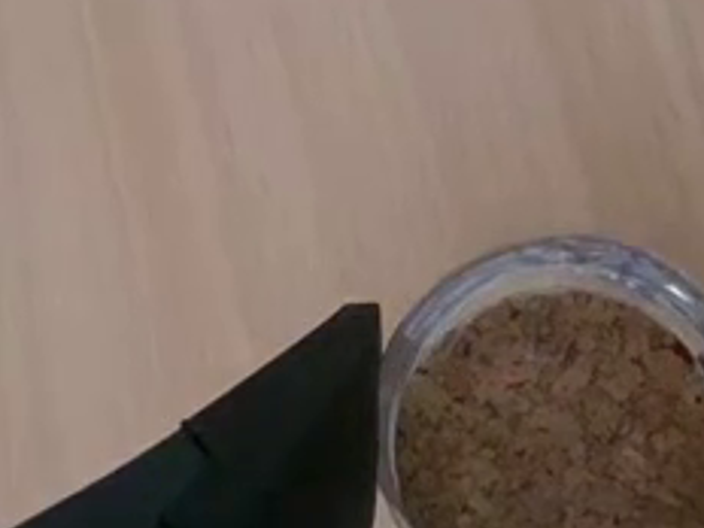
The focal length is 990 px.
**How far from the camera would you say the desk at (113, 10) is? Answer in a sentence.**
Along the camera's viewing axis, the desk at (113, 10) is 172 mm out.

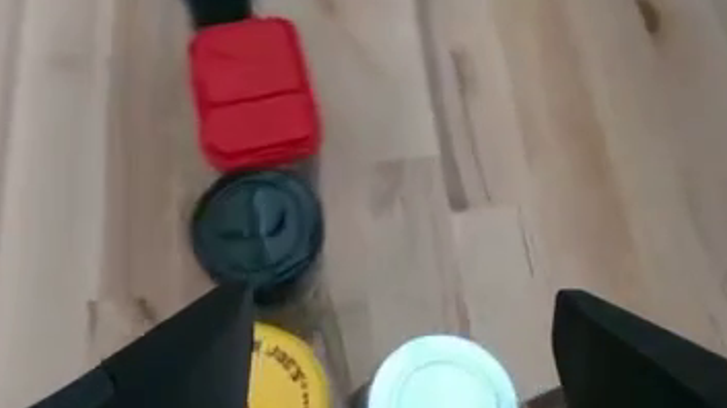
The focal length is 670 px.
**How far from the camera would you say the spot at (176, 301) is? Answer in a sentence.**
Along the camera's viewing axis, the spot at (176, 301) is 311 mm out.

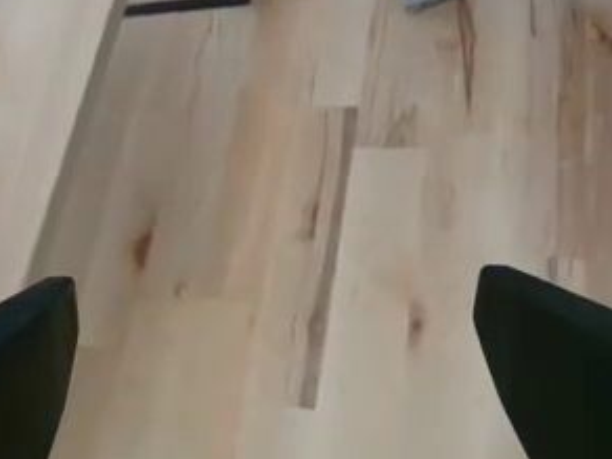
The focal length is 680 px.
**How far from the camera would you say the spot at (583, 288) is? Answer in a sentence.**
Along the camera's viewing axis, the spot at (583, 288) is 379 mm out.

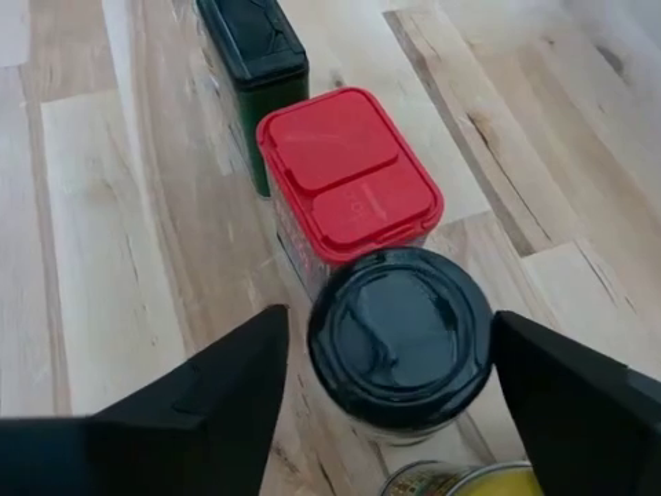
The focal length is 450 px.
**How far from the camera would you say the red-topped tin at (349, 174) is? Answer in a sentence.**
Along the camera's viewing axis, the red-topped tin at (349, 174) is 151 mm out.

